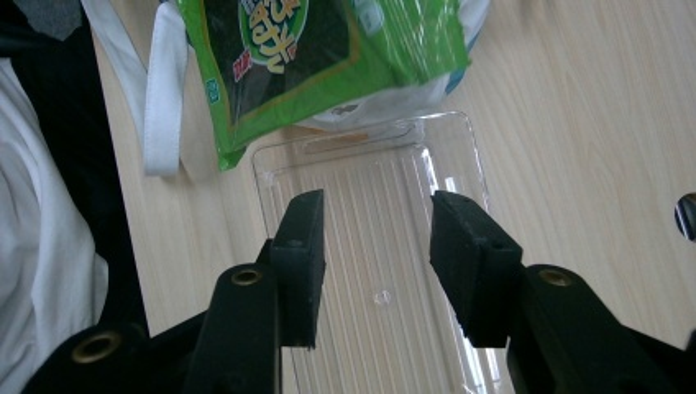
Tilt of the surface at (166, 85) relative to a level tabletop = 26°
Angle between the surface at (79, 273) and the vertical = 45°
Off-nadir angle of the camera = 9°
